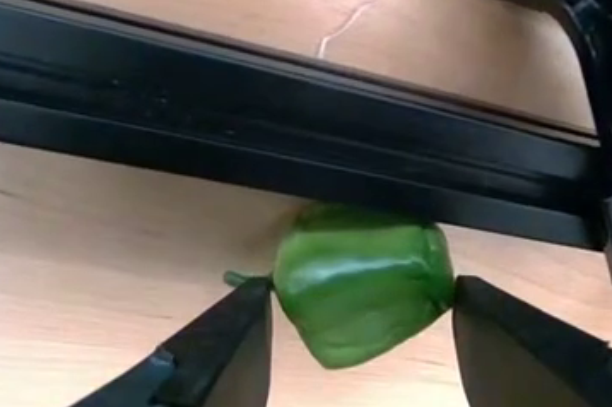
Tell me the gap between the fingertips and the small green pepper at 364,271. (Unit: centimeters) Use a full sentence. The gap from the gripper tips to the small green pepper at 364,271 is around 0.9 centimeters.
